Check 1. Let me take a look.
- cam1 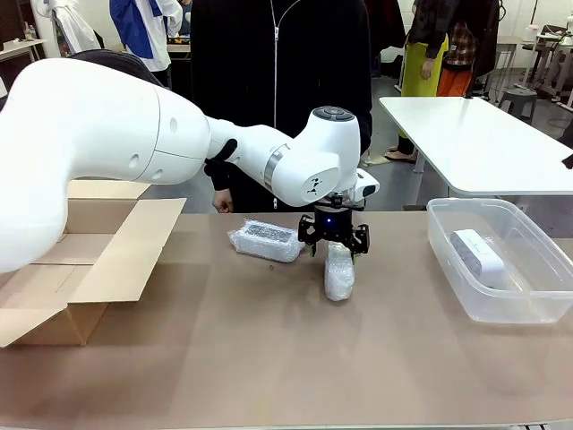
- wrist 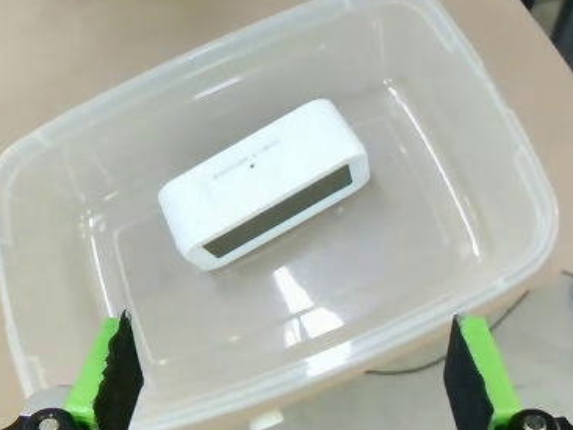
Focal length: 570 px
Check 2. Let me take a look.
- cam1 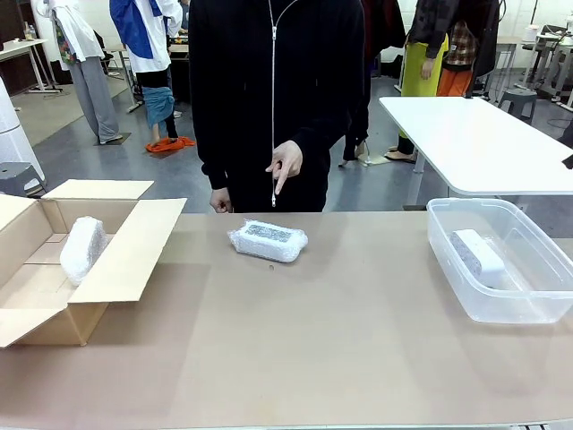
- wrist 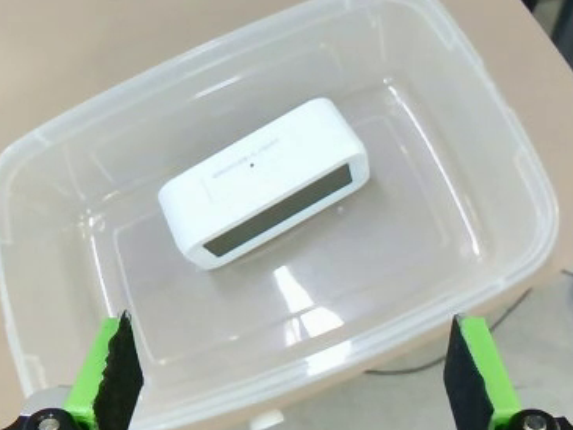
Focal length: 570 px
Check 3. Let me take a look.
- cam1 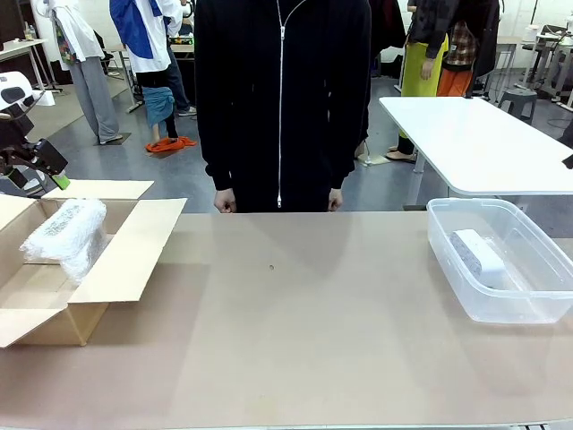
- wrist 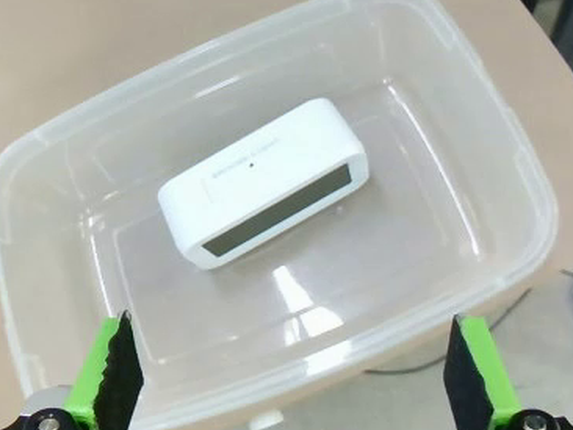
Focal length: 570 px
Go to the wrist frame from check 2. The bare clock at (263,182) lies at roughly 350 mm from the camera.
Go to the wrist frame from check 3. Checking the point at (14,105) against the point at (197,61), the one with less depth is the point at (197,61).
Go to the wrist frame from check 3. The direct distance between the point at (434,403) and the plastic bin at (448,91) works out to 1001 mm.
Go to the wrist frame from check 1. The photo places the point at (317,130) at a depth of 356 mm.
